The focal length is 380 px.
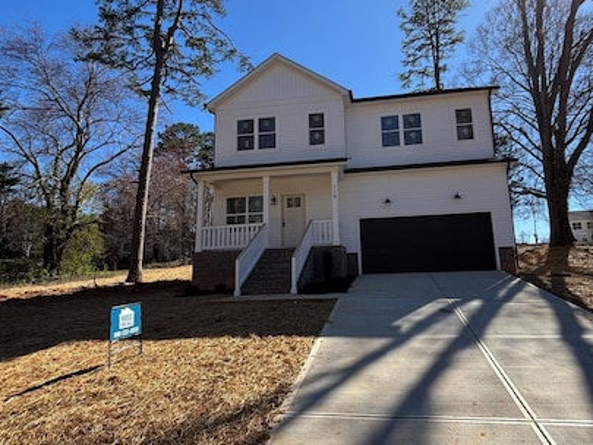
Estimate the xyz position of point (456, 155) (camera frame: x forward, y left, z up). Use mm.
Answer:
(13396, -6072, 2516)

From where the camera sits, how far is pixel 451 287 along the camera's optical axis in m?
9.20

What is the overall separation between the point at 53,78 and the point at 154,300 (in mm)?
16276

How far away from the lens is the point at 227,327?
6.73 meters

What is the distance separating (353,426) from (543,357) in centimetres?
277

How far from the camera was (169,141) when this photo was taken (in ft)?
100.0

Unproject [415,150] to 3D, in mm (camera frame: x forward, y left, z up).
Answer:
(13756, -4600, 2778)

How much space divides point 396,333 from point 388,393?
2099 millimetres

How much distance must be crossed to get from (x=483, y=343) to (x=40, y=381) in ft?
17.5

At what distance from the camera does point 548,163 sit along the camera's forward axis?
15063mm

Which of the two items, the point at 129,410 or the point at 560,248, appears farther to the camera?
the point at 560,248

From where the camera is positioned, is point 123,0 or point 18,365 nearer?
point 18,365

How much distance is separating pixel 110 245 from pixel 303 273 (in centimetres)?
2616

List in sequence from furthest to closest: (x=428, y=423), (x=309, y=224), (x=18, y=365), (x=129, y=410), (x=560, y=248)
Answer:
1. (x=560, y=248)
2. (x=309, y=224)
3. (x=18, y=365)
4. (x=129, y=410)
5. (x=428, y=423)

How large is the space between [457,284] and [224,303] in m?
5.90

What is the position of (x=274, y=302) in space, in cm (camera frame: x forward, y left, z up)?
(891, 42, -180)

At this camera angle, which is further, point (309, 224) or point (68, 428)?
point (309, 224)

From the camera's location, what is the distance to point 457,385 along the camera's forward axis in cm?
371

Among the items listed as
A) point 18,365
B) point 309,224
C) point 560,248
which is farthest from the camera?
point 560,248

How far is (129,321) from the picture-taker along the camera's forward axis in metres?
5.18

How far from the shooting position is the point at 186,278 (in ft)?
53.0

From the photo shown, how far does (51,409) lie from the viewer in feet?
12.6

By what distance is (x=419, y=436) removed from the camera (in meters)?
2.83
